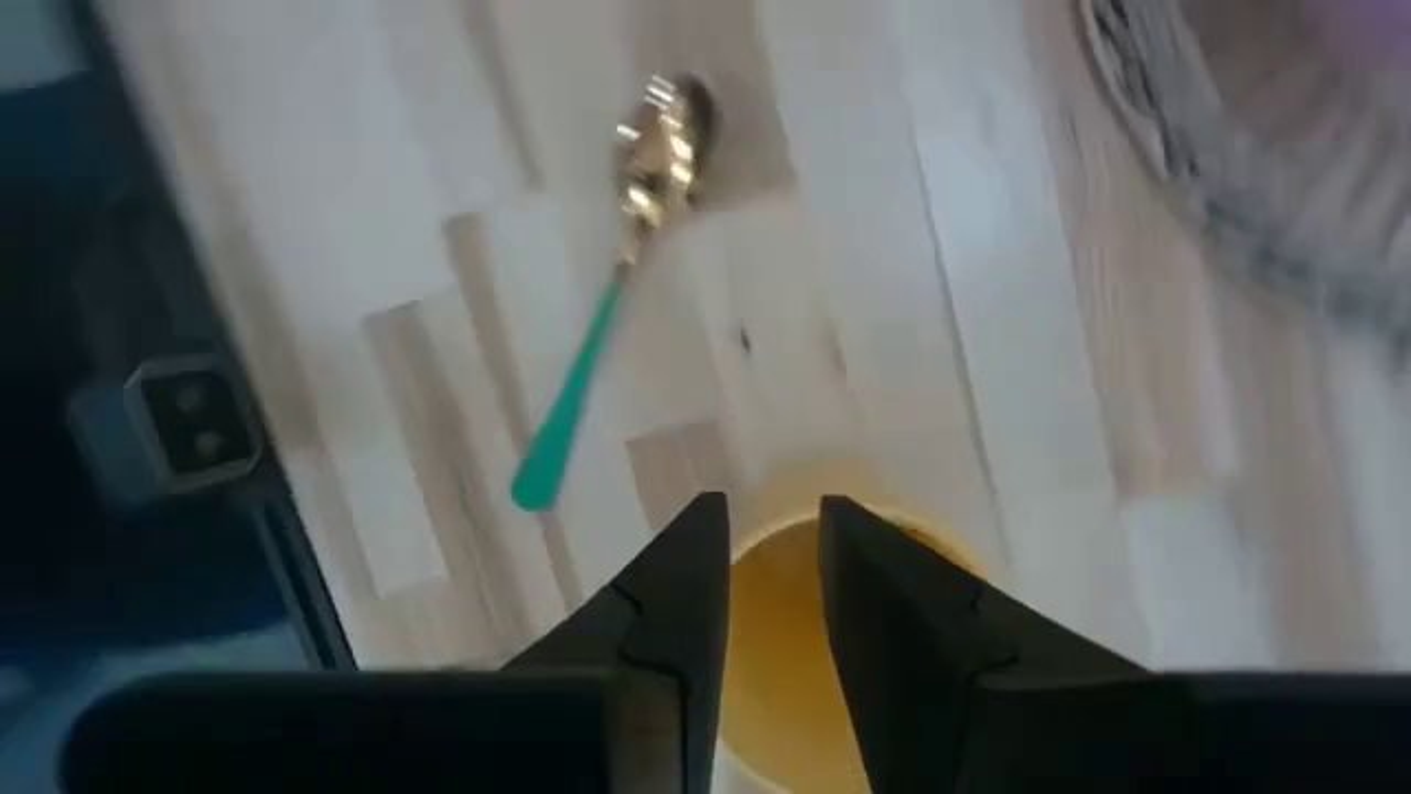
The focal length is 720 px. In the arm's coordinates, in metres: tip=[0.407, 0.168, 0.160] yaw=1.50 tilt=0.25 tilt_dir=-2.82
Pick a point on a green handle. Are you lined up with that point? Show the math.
Green handle: pixel (536, 484)
Where the gripper would land: (780, 392)
Error right in the picture ≈ -0.096 m
Error up in the picture ≈ -0.038 m
Picture right, in the arm's axes = (cos(yaw), sin(yaw)) = (cos(1.50), sin(1.50)) = (0.071, 0.997)
Picture up, in the arm's axes = (-sin(yaw), cos(yaw)) = (-0.997, 0.071)
Move = error right × picture right + error up × picture up = -0.096 × (0.071, 0.997) + (-0.038) × (-0.997, 0.071) = (0.031, -0.098) m
Target = tip + move = (0.407, 0.168) + (0.031, -0.098) = (0.438, 0.070) m
Length of the move = √(0.031² + (-0.098)²) = 0.103 m
Lined up (within 0.02 m)? 0.103 ≥ 0.02, so no
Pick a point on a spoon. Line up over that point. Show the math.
Spoon: pixel (669, 129)
Where the gripper would land: (780, 392)
Error right in the picture ≈ -0.042 m
Error up in the picture ≈ 0.096 m
Picture right, in the arm's axes = (cos(yaw), sin(yaw)) = (cos(1.50), sin(1.50)) = (0.071, 0.997)
Picture up, in the arm's axes = (-sin(yaw), cos(yaw)) = (-0.997, 0.071)
Move = error right × picture right + error up × picture up = -0.042 × (0.071, 0.997) + 0.096 × (-0.997, 0.071) = (-0.099, -0.035) m
Target = tip + move = (0.407, 0.168) + (-0.099, -0.035) = (0.308, 0.133) m
Length of the move = √((-0.099)² + (-0.035)²) = 0.105 m
Lined up already (within 0.02 m)? 0.105 ≥ 0.02, so no
